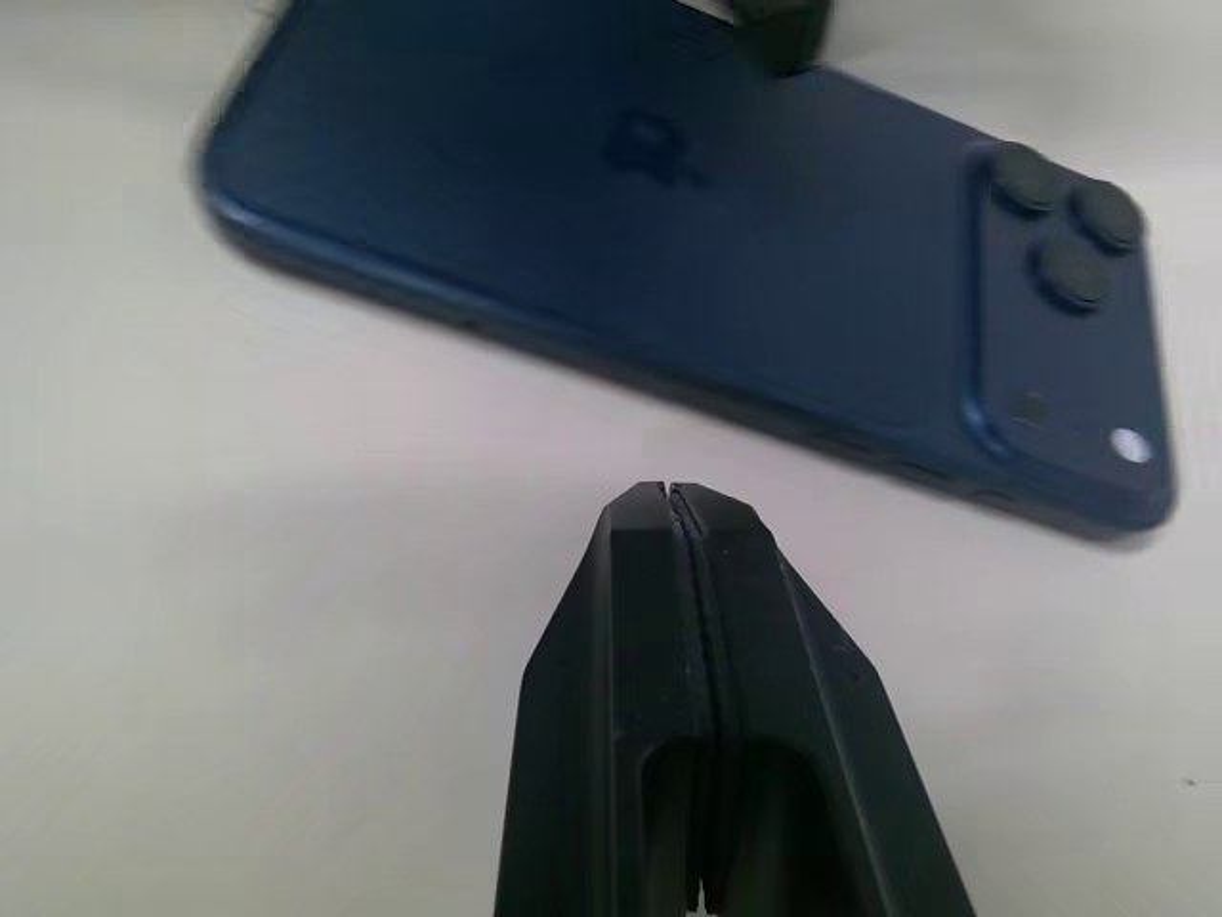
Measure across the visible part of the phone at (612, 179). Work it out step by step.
True span ≈ 18.7 cm
Edge pixels: (256, 59), (1157, 365)
Span in the image = sqrt((1157 - 256)^2 + (365 - 59)^2) = 952 px
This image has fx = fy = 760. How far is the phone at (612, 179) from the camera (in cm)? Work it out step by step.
Depth = focal length * true span / span in the image = 760 * 18.7 / 952 = 14.9 cm
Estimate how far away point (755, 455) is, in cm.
13.6
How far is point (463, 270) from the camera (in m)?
0.121
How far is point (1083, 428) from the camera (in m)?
0.147
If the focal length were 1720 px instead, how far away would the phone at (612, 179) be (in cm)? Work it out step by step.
Depth = focal length * true span / span in the image = 1720 * 18.7 / 952 = 33.8 cm
